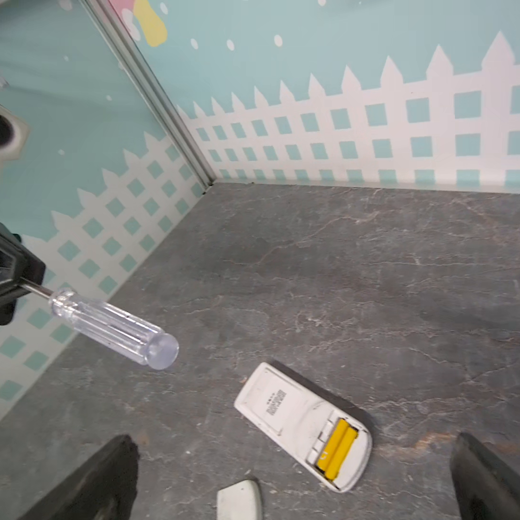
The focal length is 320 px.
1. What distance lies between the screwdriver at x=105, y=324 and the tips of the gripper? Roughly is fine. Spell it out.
Eleven centimetres
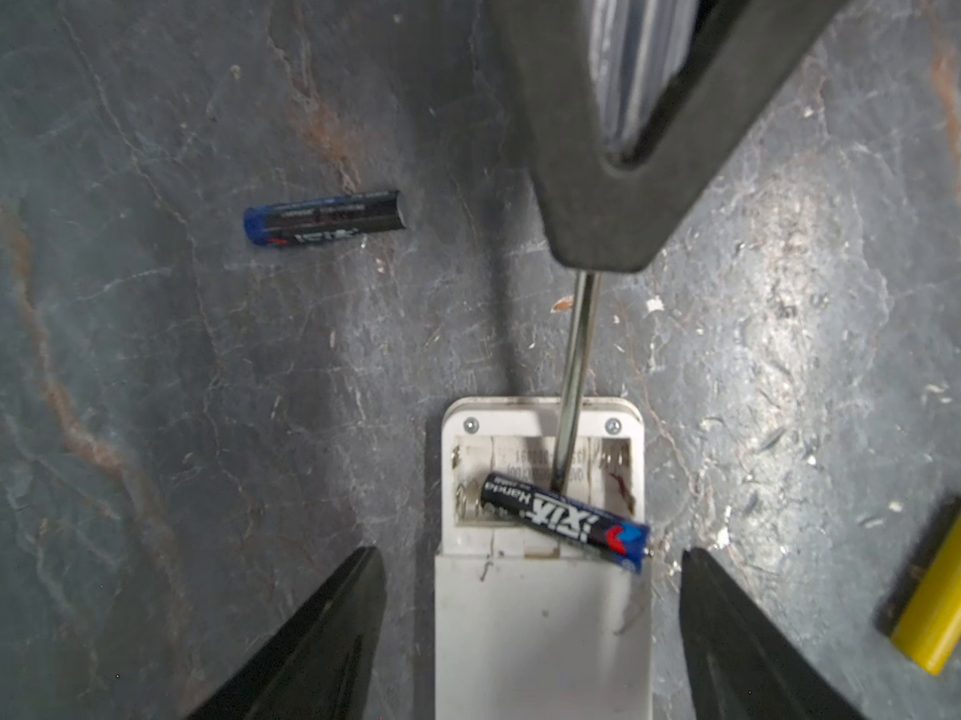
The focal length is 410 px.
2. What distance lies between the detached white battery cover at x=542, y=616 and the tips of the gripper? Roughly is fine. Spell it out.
Two centimetres
